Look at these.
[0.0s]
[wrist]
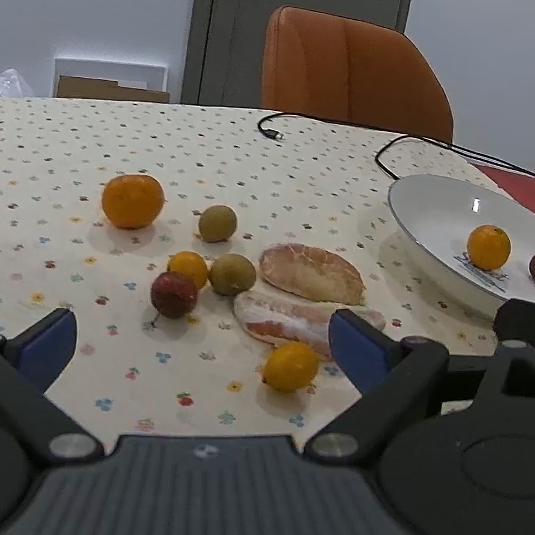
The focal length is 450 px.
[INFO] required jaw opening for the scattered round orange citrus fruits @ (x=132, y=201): 0.04m
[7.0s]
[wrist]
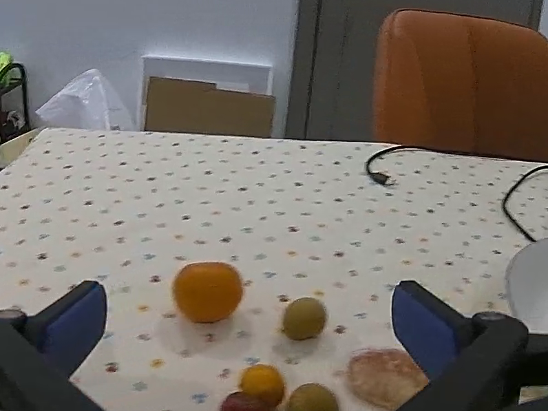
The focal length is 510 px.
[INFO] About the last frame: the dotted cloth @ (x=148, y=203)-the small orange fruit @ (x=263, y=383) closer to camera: the small orange fruit
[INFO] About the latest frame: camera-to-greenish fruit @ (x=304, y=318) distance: 0.30m
